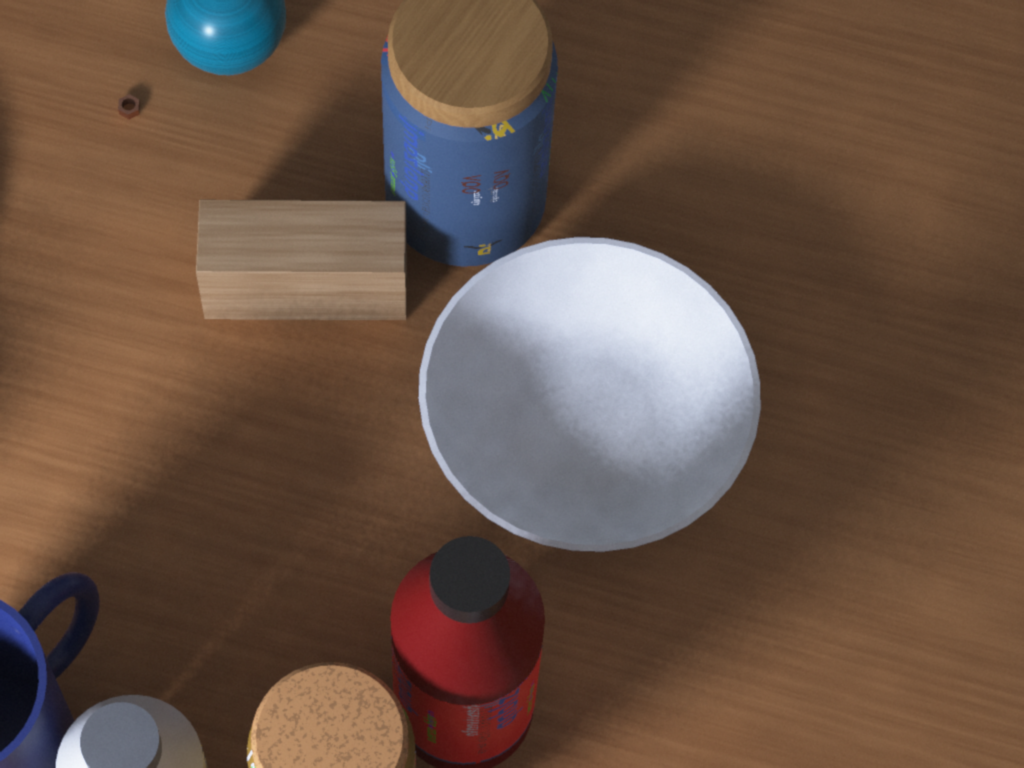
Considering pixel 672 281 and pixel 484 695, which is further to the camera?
pixel 672 281

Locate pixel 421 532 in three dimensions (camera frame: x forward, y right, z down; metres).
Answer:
(1.145, -0.040, 0.066)

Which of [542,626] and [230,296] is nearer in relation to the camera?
[542,626]

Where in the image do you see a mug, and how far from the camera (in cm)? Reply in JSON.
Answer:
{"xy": [24, 673], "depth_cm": 109.3}

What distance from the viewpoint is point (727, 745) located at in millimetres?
1111

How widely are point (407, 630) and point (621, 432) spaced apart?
0.21m

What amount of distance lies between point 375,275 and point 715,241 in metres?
0.17

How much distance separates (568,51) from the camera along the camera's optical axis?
49.08 inches

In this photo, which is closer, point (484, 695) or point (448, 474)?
point (484, 695)

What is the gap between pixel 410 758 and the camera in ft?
3.26

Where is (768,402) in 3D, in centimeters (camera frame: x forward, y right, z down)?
(117.6, 11.7, 0.8)

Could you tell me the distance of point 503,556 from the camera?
96.1 centimetres

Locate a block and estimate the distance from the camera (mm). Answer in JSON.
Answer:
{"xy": [302, 259], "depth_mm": 1142}

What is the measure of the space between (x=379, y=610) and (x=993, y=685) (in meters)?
0.27

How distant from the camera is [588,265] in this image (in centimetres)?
116.9

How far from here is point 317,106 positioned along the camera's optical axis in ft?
4.04

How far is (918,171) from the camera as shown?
1226 mm

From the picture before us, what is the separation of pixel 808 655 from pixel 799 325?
0.16 meters

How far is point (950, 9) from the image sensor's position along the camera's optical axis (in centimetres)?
126.3
